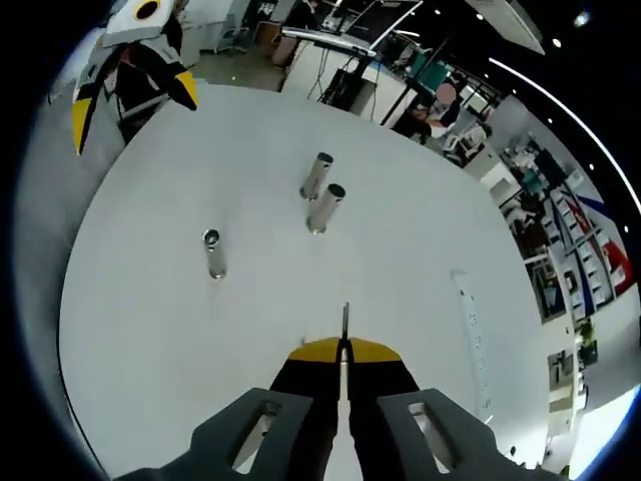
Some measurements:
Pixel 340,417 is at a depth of 15.6 centimeters.
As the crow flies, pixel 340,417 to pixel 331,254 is 18.4 centimeters.
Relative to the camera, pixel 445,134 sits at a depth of 203.6 centimeters.
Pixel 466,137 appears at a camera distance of 261.0 centimeters.
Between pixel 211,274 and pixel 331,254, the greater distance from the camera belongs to pixel 331,254.
